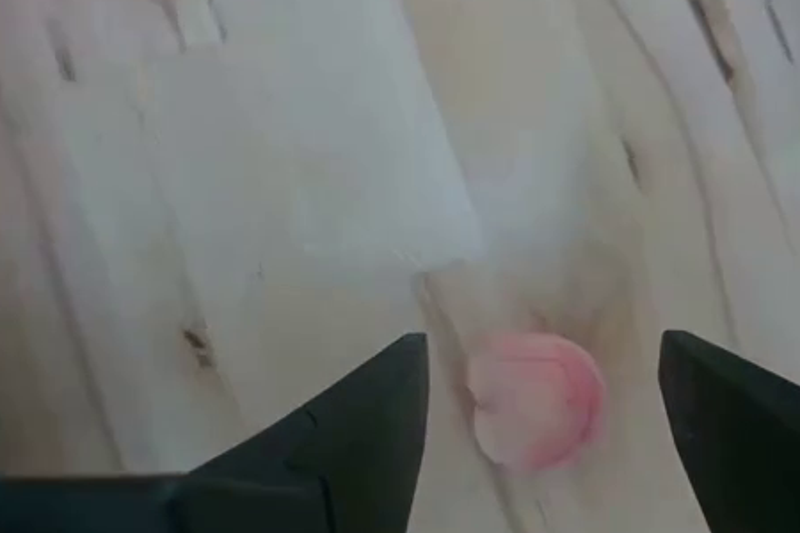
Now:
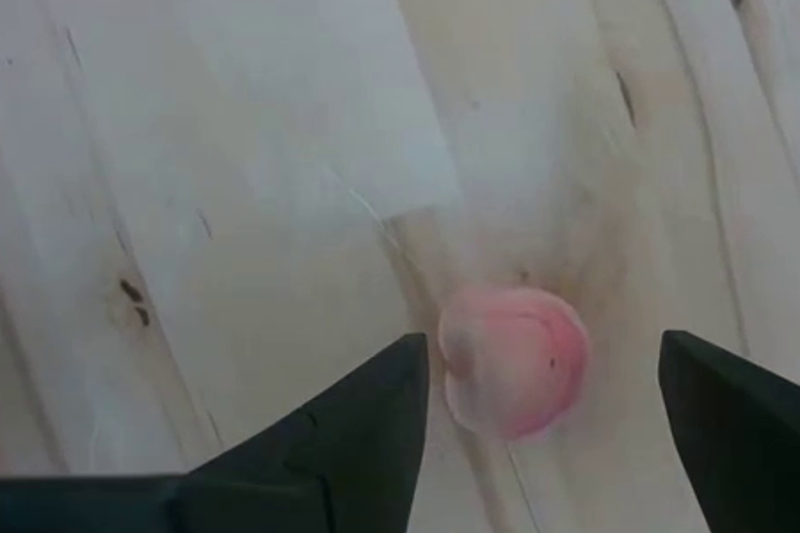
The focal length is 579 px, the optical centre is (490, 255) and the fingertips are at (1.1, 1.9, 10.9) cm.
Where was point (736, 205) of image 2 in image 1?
[733, 256]
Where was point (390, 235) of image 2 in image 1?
[422, 288]
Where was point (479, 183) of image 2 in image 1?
[501, 241]
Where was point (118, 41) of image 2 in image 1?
[188, 119]
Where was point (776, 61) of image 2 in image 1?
[764, 125]
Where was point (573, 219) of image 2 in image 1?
[586, 271]
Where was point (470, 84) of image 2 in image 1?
[492, 154]
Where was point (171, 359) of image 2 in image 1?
[229, 398]
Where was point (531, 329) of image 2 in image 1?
[550, 371]
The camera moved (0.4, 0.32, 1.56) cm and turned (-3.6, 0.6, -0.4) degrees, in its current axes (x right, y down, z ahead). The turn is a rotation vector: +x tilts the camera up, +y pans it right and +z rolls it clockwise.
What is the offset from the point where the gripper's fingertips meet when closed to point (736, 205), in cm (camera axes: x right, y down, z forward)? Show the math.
Match in image 1: (733, 256)
Lens distortion: small, but the shift is too small to rely on once the turn is undone
Depth by eye ≈ 14.1 cm
Right of the camera = (x − centre x) × depth ÷ focal length = (736 − 490) × 14.1 ÷ 579 = 6.0 cm
Down from the camera = (y − centre y) × depth ÷ focal length = (205 − 255) × 14.1 ÷ 579 = -1.2 cm
Offset = (right, down, depth) − fingertips = (6.0, -1.2, 14.1) − (1.1, 1.9, 10.9) = (4.9, -3.1, 3.2) cm
Between the fingers? no
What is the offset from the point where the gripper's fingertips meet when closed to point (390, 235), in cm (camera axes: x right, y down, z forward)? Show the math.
Match in image 1: (422, 288)
Lens distortion: small
With the camera's turn undone = (422, 288) rotated by (3.6, -0.6, 0.4) degrees = (416, 251)
Parallax in x = 416 − 390 = 26 px
Pixels from centre = 416 − 490 = -74 px
Depth = (focal length × move right − pixels from centre × move ahead) ÷ parallax = (579 × 0.4 − (-74) × 1.56) ÷ 26 = (231.6 − (-115.44)) ÷ 26 = 347.04 ÷ 26 = 13.3 cm
Right of the camera = (x − centre x) × depth ÷ focal length = (390 − 490) × 13.3 ÷ 579 = -2.3 cm
Down from the camera = (y − centre y) × depth ÷ focal length = (235 − 255) × 13.3 ÷ 579 = -0.5 cm
Offset = (right, down, depth) − fingertips = (-2.3, -0.5, 13.3) − (1.1, 1.9, 10.9) = (-3.4, -2.4, 2.4) cm
Between the fingers? no
